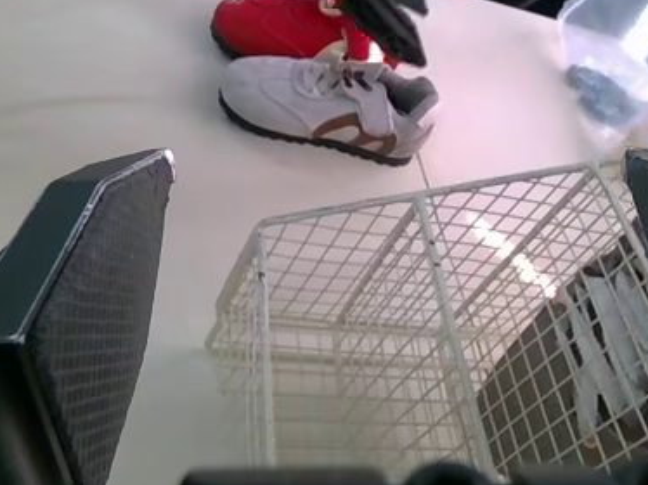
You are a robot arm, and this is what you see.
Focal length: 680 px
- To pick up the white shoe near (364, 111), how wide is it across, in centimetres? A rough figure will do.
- 6 cm
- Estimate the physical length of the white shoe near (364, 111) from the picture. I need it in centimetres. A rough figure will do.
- 15 cm
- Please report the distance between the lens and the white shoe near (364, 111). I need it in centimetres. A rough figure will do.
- 48 cm
